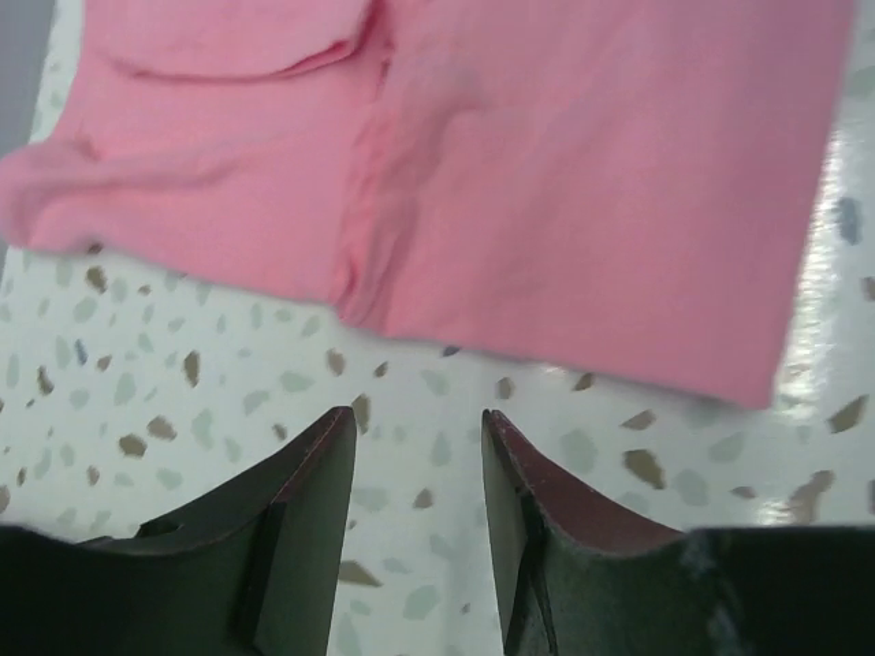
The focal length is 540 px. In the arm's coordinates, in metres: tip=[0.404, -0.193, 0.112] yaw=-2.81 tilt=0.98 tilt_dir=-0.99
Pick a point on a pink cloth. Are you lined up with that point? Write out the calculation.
Pink cloth: at (572, 183)
Spot straight below the gripper: (500, 405)
Offset right in the image ≈ 0.034 m
Offset up in the image ≈ 0.101 m
Image right, in the arm's axes = (cos(yaw), sin(yaw)) = (cos(-2.81), sin(-2.81)) = (-0.946, -0.326)
Image up, in the arm's axes = (-sin(yaw), cos(yaw)) = (0.326, -0.946)
Move = offset right · image right + offset up · image up = 0.034 · (-0.946, -0.326) + 0.101 · (0.326, -0.946) = (0.001, -0.107) m
New position = tip + move = (0.404, -0.193) + (0.001, -0.107) = (0.405, -0.300) m
Length of the move = √(0.001² + (-0.107)²) = 0.107 m
Lined up (within 0.02 m)? 0.107 ≥ 0.02, so no
